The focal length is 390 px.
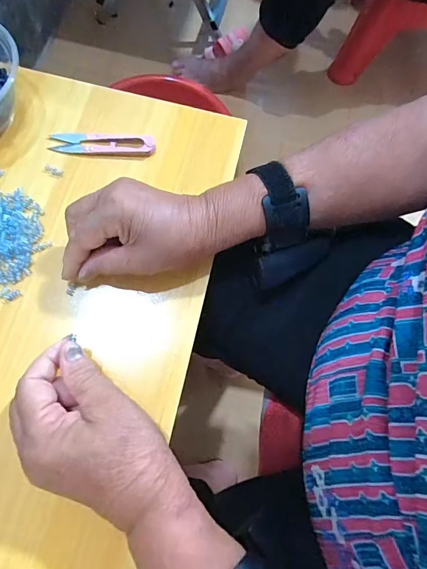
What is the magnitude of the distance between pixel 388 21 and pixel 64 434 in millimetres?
1035

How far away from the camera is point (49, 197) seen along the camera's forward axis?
35.3 centimetres

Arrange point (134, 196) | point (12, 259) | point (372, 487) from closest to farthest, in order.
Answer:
point (372, 487), point (134, 196), point (12, 259)

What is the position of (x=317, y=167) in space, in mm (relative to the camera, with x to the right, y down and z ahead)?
(80, -91, 299)

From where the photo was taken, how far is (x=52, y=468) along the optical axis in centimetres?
24.1

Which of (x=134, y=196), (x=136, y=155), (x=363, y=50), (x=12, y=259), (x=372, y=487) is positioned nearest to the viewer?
(x=372, y=487)

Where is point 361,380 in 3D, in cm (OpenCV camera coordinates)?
(9.6, 6.1, 26.7)

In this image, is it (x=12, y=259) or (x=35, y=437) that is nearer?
(x=35, y=437)

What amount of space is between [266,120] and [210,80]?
17.9 cm

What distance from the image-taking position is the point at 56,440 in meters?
0.24

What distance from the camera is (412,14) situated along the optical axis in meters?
0.83

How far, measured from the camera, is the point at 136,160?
369 millimetres

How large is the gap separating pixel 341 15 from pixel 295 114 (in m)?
0.33

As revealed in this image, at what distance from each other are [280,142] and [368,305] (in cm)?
80.3

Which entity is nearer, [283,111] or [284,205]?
[284,205]

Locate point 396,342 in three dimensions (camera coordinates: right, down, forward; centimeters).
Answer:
(10.5, 3.2, 23.5)

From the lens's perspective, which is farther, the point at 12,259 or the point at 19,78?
the point at 19,78

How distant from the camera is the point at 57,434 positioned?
0.793 ft

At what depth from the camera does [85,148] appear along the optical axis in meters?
0.37

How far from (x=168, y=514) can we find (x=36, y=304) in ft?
0.63

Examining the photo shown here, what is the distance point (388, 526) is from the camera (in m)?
0.23

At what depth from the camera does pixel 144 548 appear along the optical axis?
0.23 m

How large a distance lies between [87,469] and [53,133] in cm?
30.0
